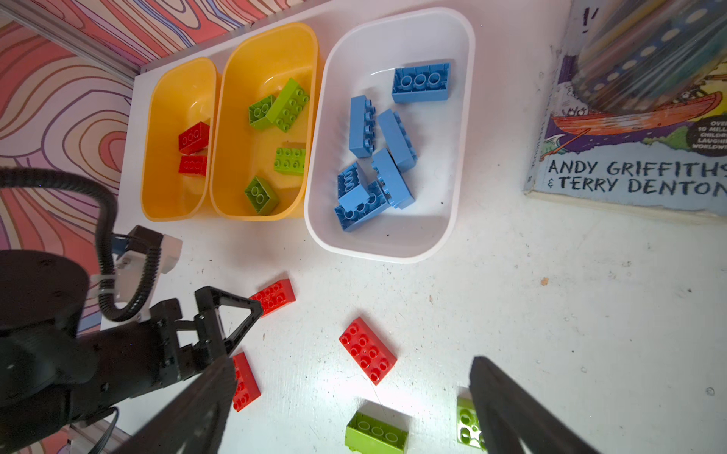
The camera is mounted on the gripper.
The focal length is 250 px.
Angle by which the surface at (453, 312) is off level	0°
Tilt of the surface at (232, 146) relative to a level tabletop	84°
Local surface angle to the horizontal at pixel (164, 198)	86°
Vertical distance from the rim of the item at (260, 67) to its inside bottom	63 mm
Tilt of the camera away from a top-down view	22°
